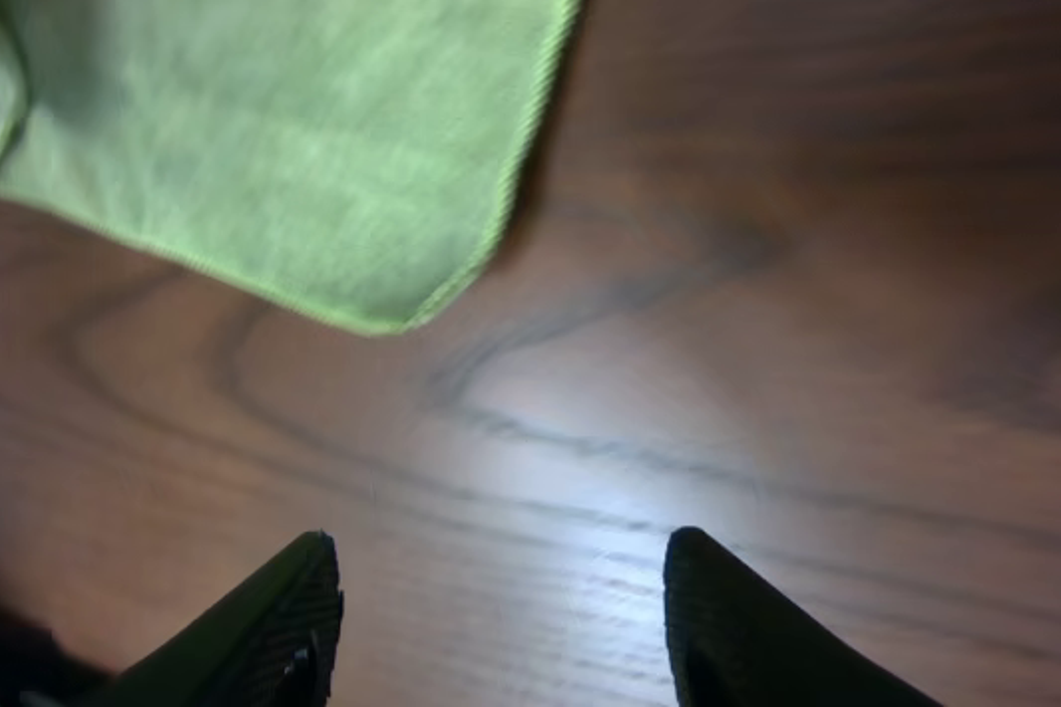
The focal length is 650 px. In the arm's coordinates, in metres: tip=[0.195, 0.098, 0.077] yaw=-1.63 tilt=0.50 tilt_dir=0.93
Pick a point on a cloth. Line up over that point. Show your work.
Cloth: at (279, 132)
Where the gripper would land: (632, 424)
Error right in the image ≈ -0.119 m
Error up in the image ≈ 0.084 m
Image right, in the arm's axes = (cos(yaw), sin(yaw)) = (cos(-1.63), sin(-1.63)) = (-0.059, -0.998)
Image up, in the arm's axes = (-sin(yaw), cos(yaw)) = (0.998, -0.059)
Move = error right · image right + error up · image up = -0.119 · (-0.059, -0.998) + 0.084 · (0.998, -0.059) = (0.091, 0.114) m
Target = tip + move = (0.195, 0.098) + (0.091, 0.114) = (0.286, 0.212) m
Length of the move = √(0.091² + 0.114²) = 0.146 m
Lined up before the move (within 0.02 m)? 0.146 ≥ 0.02, so no
